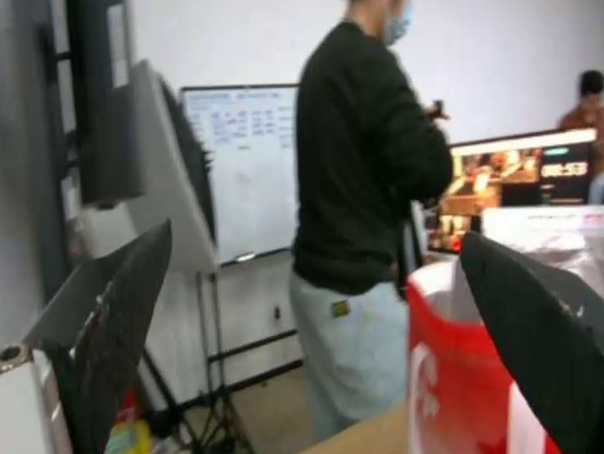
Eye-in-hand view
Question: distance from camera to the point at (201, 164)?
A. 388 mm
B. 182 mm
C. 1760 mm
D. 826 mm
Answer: C

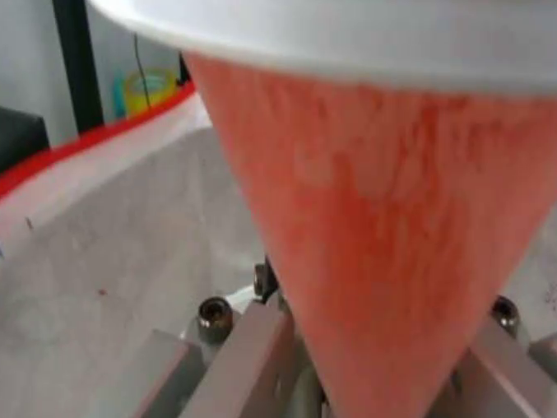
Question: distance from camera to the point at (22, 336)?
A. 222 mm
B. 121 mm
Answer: A

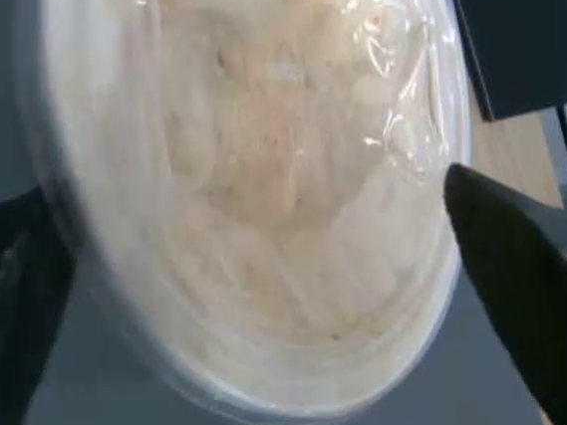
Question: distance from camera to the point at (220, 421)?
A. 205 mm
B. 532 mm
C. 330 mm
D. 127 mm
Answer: A

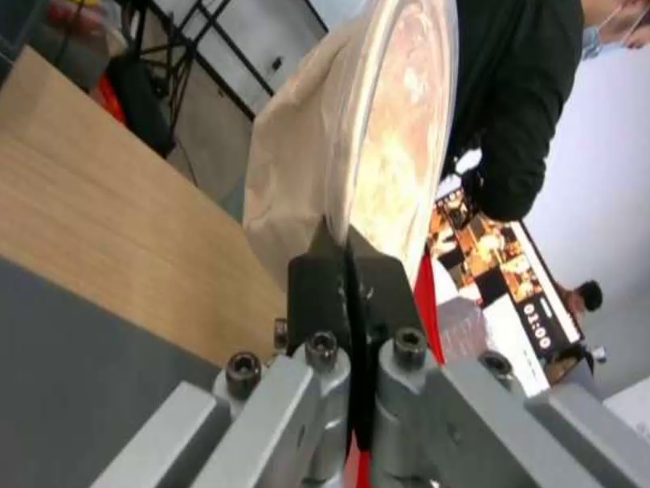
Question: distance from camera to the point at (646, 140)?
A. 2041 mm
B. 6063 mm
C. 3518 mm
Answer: C

